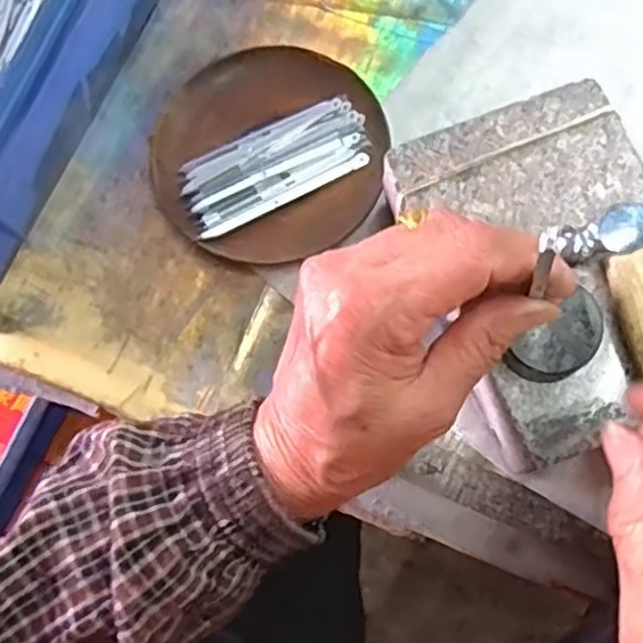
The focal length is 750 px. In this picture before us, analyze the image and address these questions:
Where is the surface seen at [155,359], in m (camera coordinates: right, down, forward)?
(-0.081, 0.019, 0.377)

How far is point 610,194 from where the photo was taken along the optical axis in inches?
12.06

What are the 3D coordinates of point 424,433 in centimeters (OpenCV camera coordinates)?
(3.4, 3.7, 23.9)

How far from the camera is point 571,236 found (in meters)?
0.290

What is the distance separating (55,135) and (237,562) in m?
0.241

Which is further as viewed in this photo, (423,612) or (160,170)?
(423,612)

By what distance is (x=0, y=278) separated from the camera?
15.49 inches

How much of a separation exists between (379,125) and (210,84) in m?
0.090

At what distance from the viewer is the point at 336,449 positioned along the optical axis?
238 mm

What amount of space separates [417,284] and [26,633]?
0.181 m

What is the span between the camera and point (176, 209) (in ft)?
1.256

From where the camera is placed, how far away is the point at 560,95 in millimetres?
319

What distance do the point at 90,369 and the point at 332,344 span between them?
0.188 metres

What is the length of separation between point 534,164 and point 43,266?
0.815 feet

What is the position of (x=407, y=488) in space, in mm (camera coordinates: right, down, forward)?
(41, 79, 347)

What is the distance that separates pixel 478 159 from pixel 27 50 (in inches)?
7.80

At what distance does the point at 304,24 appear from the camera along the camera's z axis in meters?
0.412

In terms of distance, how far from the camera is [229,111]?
39.1cm

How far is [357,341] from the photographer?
0.729 feet
